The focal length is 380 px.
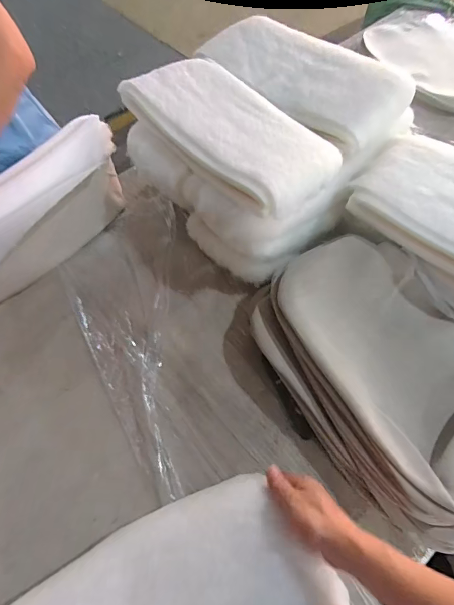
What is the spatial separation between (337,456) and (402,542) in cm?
13.6

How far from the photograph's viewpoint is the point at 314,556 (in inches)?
18.38

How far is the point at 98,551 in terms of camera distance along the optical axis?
0.529m

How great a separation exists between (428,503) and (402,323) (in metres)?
0.261

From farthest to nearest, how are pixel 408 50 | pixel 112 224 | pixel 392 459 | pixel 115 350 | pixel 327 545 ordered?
pixel 408 50
pixel 112 224
pixel 115 350
pixel 392 459
pixel 327 545

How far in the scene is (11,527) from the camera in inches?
22.91

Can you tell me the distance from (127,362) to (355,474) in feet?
1.425

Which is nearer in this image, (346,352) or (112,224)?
(346,352)

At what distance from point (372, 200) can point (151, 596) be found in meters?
0.660

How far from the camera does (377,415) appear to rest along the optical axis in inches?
21.35

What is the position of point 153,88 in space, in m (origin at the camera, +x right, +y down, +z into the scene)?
(-0.147, -0.428, 0.757)

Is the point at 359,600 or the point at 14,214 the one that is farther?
the point at 14,214

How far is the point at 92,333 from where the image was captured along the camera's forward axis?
74.4 cm

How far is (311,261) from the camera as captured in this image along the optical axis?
2.190 ft

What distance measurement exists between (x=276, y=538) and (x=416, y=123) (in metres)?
0.992

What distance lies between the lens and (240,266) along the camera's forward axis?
72.4cm

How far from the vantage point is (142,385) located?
0.669 meters

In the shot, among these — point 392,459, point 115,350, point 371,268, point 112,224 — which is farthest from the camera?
point 112,224

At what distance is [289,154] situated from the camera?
2.094ft

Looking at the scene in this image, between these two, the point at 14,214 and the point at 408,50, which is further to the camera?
the point at 408,50

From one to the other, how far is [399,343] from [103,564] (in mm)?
539

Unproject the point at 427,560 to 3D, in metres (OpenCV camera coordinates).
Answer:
(0.287, 0.370, 0.544)

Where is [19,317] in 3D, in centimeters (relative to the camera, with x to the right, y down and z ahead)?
(-40.9, 3.0, 75.0)
